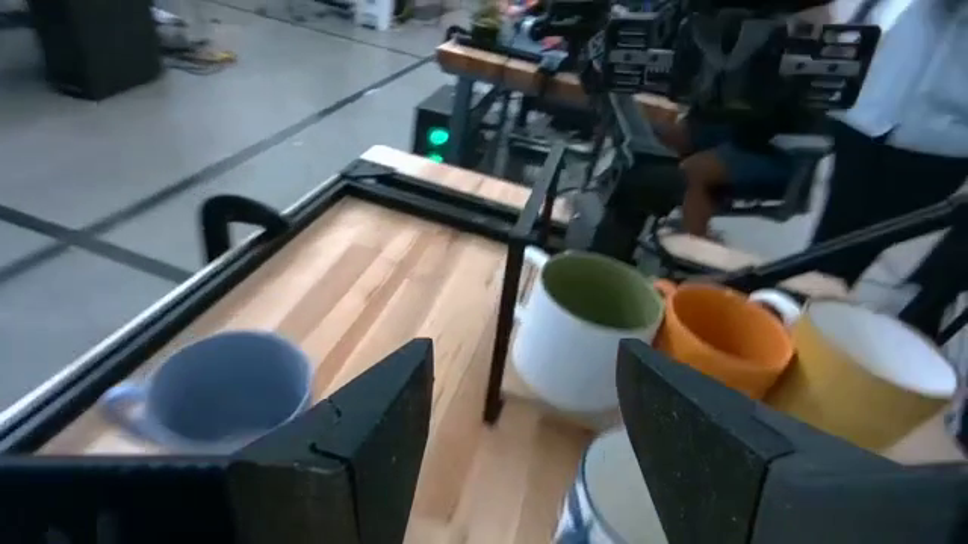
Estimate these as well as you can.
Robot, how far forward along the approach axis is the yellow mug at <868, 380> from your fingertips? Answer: Roughly 16.3 cm.
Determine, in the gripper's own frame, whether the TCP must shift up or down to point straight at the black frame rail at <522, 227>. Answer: Down.
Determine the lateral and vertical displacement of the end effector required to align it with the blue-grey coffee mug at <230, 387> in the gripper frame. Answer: Left by 17.5 cm, down by 11.8 cm.
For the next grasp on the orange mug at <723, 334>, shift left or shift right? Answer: Right.
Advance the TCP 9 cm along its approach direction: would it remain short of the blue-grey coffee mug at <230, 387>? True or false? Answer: True.
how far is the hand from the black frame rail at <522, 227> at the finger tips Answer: Roughly 22.7 cm.
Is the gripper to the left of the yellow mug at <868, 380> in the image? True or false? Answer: True.
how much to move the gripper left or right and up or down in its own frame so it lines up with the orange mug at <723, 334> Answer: Right by 17.3 cm, down by 11.7 cm.
